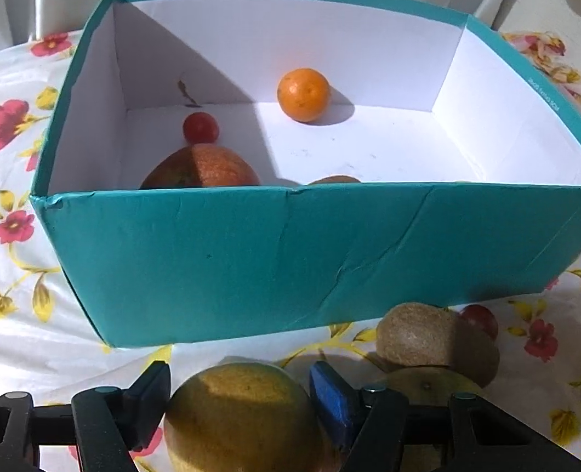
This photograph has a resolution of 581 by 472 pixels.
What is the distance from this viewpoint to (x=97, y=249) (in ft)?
0.41

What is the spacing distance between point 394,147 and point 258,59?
128mm

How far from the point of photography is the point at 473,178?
0.32 meters

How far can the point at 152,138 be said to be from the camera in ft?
0.95

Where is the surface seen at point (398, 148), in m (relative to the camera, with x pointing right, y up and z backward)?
(0.089, 0.072, -0.325)

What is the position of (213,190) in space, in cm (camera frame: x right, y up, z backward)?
(-2.2, 1.3, -11.5)

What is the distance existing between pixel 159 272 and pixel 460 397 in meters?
0.11

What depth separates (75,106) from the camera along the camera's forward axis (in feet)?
0.51

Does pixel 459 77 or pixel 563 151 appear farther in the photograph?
pixel 459 77

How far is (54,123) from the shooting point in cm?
12.8

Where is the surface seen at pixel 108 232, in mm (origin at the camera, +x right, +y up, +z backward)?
(-57, 2, -120)

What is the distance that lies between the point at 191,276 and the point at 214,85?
21.5cm

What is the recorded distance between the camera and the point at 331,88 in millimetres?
336

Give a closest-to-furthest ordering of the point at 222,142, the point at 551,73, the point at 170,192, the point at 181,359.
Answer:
the point at 170,192
the point at 181,359
the point at 222,142
the point at 551,73

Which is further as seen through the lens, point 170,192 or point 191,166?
point 191,166

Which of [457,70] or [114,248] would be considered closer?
[114,248]

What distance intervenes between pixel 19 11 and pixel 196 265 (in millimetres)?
403

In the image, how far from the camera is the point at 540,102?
0.796ft

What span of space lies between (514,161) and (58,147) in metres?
0.30

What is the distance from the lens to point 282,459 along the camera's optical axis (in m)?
0.10

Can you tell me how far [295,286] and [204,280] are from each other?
0.128 feet

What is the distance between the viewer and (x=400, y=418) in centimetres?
8.3

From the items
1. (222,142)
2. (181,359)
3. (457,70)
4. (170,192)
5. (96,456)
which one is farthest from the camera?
(457,70)
